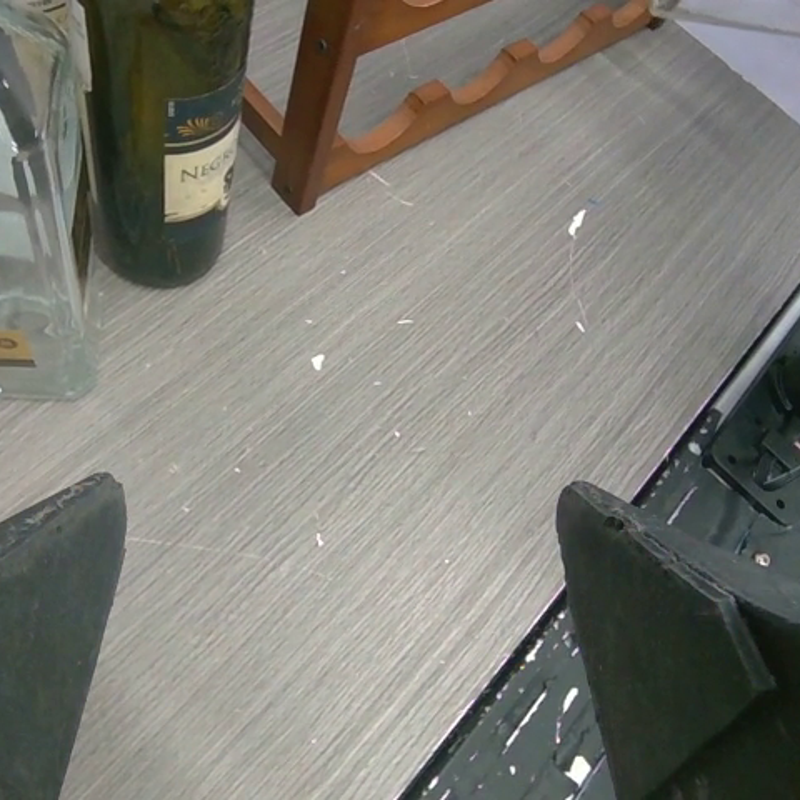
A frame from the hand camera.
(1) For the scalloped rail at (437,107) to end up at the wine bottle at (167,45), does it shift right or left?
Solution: left
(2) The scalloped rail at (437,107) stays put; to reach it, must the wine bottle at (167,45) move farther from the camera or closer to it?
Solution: farther
